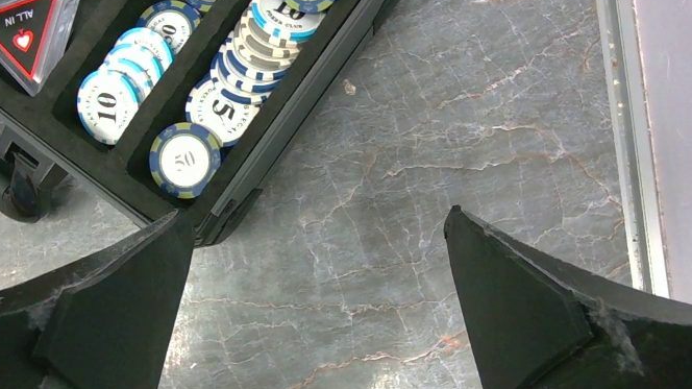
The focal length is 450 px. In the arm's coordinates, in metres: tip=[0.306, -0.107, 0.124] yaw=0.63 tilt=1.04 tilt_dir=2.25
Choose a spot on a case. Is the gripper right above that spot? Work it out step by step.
Case: at (312, 100)
Where the gripper would land: (337, 226)
Offset right in the image ≈ -0.011 m
Offset up in the image ≈ 0.066 m
Image right, in the arm's axes = (cos(yaw), sin(yaw)) = (cos(0.63), sin(0.63)) = (0.808, 0.589)
Image up, in the arm's axes = (-sin(yaw), cos(yaw)) = (-0.589, 0.808)
Move = offset right × image right + offset up × image up = -0.011 × (0.808, 0.589) + 0.066 × (-0.589, 0.808) = (-0.048, 0.047) m
Goal = tip + move = (0.306, -0.107) + (-0.048, 0.047) = (0.258, -0.060) m
Distance to move = √((-0.048)² + 0.047²) = 0.067 m
Lined up (within 0.02 m)? 0.067 ≥ 0.02, so no
